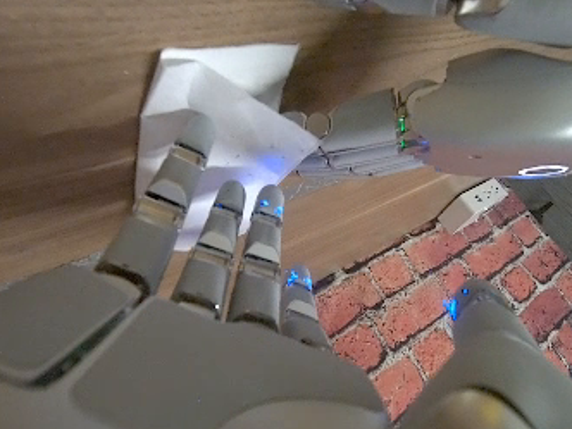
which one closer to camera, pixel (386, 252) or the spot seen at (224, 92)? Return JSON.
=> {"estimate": "spot seen at (224, 92)"}
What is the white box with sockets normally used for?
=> It is used for plugging in electrical devices to give them power.
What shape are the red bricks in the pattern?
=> They are roughly rectangular.
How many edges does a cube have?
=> A cube has twelve edges.
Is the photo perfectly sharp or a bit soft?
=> A bit soft
